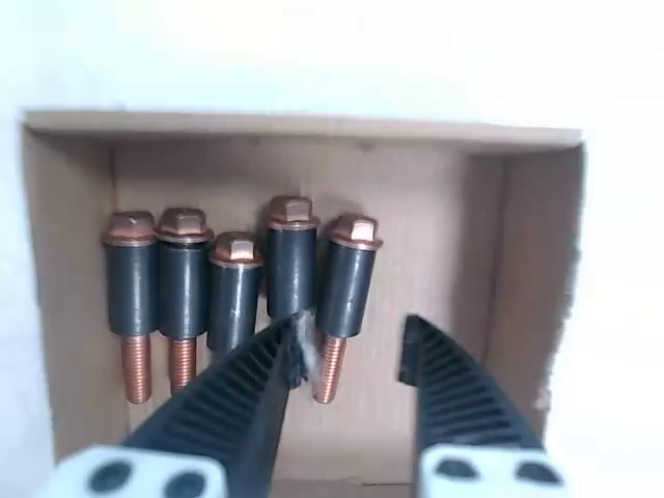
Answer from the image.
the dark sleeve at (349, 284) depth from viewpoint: 6.7in
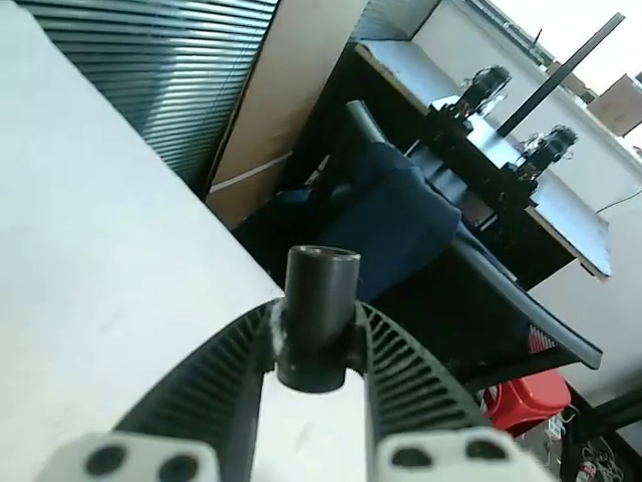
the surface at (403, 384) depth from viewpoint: 3.8in
